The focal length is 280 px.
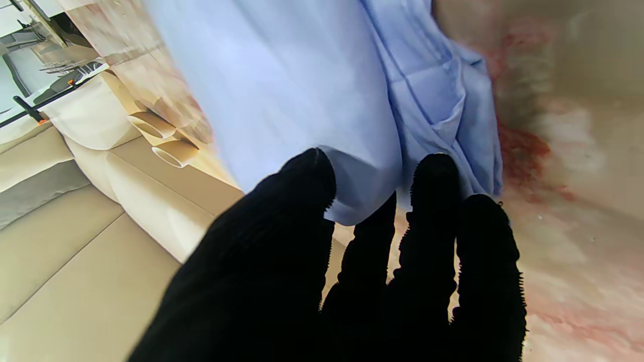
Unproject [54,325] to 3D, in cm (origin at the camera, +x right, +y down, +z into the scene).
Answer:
(-34.8, 17.9, 34.6)

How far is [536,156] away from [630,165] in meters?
0.027

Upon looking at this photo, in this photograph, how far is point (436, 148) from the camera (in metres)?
0.119

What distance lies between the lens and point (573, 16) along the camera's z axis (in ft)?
0.252

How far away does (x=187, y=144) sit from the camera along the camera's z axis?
61.9 cm

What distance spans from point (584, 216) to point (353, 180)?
9.8 centimetres

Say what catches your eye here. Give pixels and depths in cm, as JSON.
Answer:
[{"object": "shirt", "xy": [301, 75], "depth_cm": 12.4}]

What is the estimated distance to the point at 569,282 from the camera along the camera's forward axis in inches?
5.65

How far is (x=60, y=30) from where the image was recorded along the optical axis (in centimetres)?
140.0

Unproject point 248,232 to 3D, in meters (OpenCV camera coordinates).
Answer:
(-0.018, 0.011, 0.065)

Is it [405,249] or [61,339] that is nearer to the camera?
[405,249]

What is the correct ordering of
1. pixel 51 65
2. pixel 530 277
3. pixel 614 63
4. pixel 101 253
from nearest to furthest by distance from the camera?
pixel 614 63 → pixel 530 277 → pixel 101 253 → pixel 51 65

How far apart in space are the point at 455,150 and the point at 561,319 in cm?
14.2

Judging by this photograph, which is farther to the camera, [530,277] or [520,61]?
[530,277]

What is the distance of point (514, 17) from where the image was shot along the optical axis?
0.282 feet

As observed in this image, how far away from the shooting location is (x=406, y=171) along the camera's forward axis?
0.134m

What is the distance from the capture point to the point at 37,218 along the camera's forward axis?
492 millimetres

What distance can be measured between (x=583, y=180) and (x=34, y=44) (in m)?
2.353
